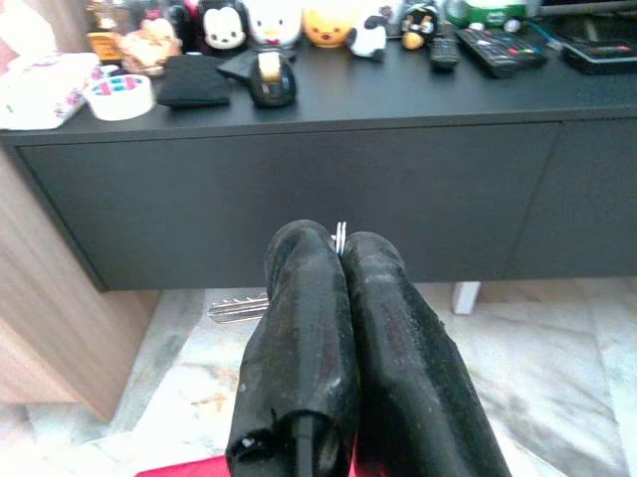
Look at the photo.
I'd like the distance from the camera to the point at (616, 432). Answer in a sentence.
The range from the camera to the point at (616, 432) is 75.3 cm.

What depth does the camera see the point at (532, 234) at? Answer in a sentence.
Relative to the camera, the point at (532, 234) sits at a depth of 68.1 cm.

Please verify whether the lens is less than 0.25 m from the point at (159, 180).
Nope.

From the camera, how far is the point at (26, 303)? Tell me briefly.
The point at (26, 303) is at a depth of 61.5 cm.

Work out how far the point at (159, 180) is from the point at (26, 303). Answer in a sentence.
The direct distance between the point at (159, 180) and the point at (26, 303) works out to 27.7 cm.

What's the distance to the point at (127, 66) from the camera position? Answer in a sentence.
Measured from the camera, the point at (127, 66) is 70.1 cm away.

